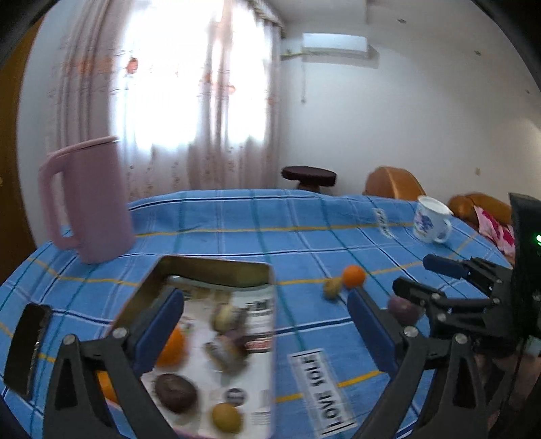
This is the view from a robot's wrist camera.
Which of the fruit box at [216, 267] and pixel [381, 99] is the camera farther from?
pixel [381, 99]

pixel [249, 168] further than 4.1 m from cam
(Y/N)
N

